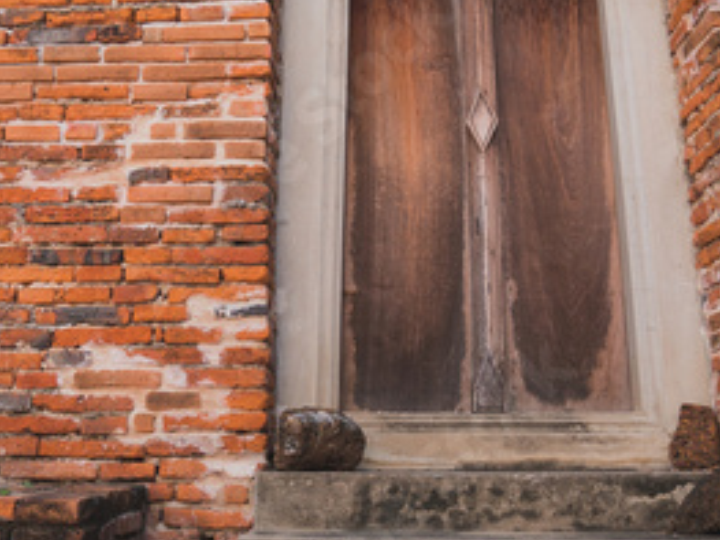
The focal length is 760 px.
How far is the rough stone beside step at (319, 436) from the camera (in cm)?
288.9
